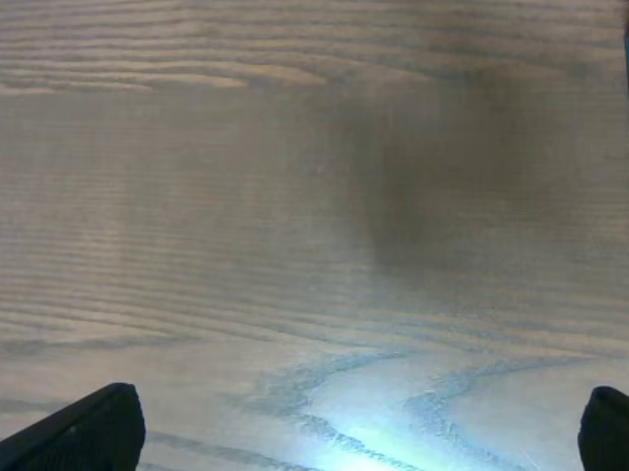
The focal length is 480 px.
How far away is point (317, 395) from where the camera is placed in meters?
0.30

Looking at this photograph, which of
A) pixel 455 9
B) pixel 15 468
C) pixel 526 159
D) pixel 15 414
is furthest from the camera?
pixel 15 414

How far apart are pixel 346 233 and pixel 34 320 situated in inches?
9.15

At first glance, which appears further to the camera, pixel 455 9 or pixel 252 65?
pixel 252 65

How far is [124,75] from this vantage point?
37.5cm

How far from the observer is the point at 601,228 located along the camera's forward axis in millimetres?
278

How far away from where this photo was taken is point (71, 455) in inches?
3.08

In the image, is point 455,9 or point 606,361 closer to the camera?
point 606,361

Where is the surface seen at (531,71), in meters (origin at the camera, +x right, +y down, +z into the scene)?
(0.143, -0.109, 0.305)

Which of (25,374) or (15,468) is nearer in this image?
(15,468)

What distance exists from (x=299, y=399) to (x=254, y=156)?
0.17 metres

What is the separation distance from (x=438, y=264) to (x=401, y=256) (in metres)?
0.02

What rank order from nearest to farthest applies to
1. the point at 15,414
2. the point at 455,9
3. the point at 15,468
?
the point at 15,468 < the point at 455,9 < the point at 15,414

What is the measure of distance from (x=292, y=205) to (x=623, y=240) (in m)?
0.21

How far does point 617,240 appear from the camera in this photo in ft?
0.90

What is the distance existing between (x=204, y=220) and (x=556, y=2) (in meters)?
0.28

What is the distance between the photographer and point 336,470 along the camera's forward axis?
0.29 meters

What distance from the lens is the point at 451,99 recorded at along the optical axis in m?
0.31

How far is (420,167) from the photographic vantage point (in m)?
0.31

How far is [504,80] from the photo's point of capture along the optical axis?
0.31 m

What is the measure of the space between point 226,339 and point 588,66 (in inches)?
11.70

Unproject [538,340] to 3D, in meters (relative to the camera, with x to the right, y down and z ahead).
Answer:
(0.135, 0.064, 0.276)

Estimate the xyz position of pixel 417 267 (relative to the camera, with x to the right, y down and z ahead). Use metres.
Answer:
(0.066, 0.020, 0.300)
